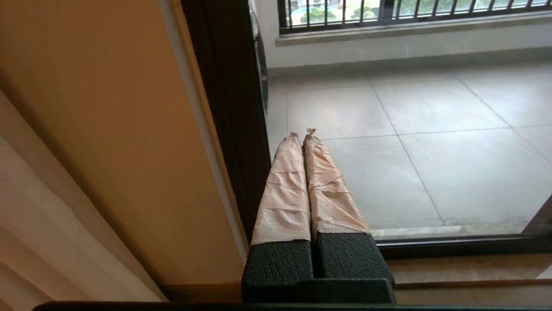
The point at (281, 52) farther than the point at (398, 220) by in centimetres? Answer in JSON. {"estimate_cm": 92.5}
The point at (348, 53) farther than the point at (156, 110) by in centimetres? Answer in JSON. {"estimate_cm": 160.1}
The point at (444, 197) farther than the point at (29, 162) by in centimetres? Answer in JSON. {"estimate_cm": 75.3}
